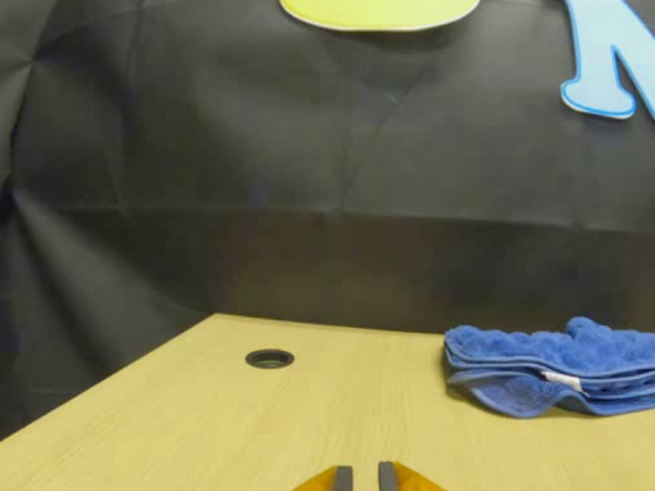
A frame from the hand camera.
What's the camera's distance to the spot at x=533, y=25? 48.4 cm
Determine whether the spot at x=175, y=274 is positioned farther from the camera than the spot at x=556, y=197. yes
Can you measure the spot at x=339, y=463 to the spot at x=447, y=327? 35.2 cm
